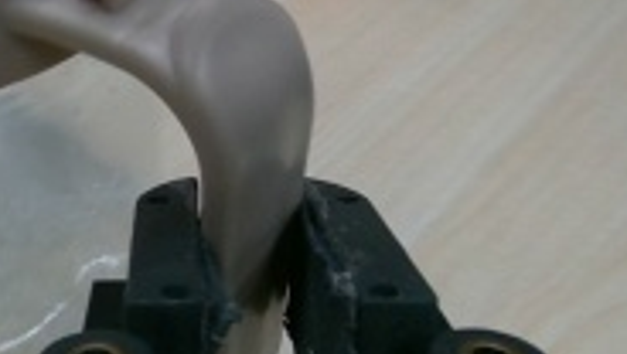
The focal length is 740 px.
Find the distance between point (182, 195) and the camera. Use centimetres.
Approx. 10 centimetres

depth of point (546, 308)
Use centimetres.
Approx. 17 centimetres

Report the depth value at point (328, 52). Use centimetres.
Approx. 22 centimetres

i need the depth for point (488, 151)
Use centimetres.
Approx. 20 centimetres

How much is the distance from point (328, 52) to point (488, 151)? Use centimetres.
Approx. 5 centimetres

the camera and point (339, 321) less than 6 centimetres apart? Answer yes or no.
No

